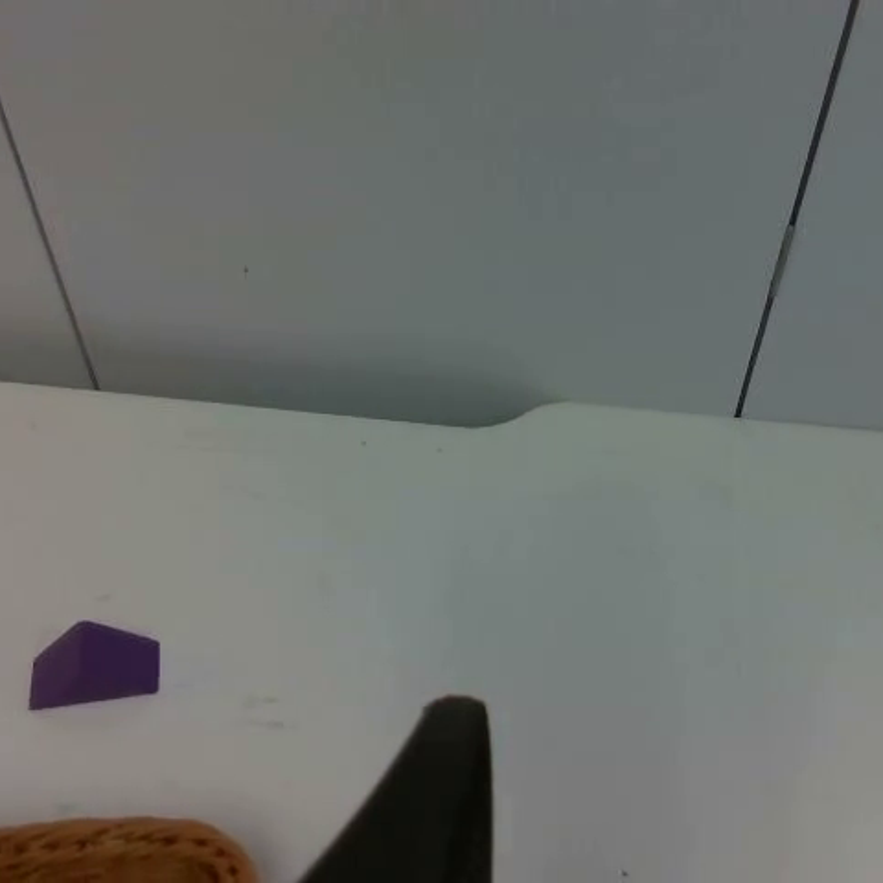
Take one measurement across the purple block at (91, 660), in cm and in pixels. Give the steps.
Actual size ~ 3.7 cm
Edge pixels: (87, 623), (97, 699)
Size in the image = sqrt((97 - 87)**2 + (699 - 623)**2) = 77 px
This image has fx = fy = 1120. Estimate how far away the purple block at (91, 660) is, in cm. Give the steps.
Distance from the camera = focal length * actual size / size in the image = 1120 * 3.7 / 77 = 53.8 cm
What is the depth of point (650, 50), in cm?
50.8
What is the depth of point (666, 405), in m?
0.689
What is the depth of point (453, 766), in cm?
9.7
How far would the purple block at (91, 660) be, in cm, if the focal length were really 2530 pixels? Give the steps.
Distance from the camera = focal length * actual size / size in the image = 2530 * 3.7 / 77 = 121.6 cm
